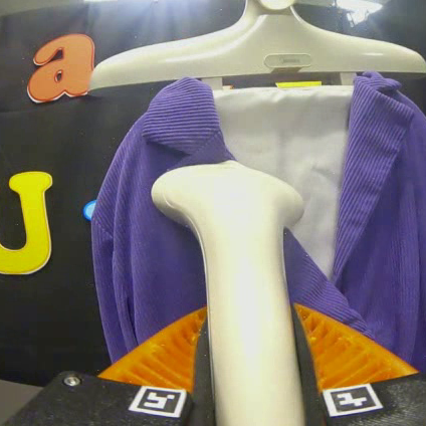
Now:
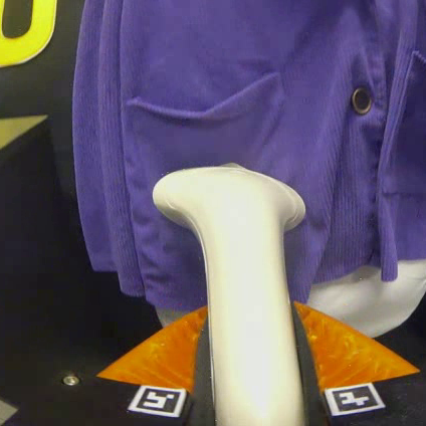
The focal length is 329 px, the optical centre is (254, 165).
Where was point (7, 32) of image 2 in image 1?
[4, 241]
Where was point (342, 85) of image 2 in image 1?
hidden
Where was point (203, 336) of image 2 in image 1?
on the gripper
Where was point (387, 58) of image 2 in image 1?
hidden
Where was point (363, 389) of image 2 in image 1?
on the gripper
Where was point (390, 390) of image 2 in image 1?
on the gripper
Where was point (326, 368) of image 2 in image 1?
on the gripper
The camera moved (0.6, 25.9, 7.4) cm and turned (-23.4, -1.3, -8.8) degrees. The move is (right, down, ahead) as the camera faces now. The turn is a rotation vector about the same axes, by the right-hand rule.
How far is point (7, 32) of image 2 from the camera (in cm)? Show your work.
Same point in image 1: (4, 241)
Lens distortion: too large to triangulate
Depth ≈ 63.6 cm
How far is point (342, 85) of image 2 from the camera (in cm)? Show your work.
Same point in image 1: hidden, so can't triangulate
Depth ≈ 26.1 cm
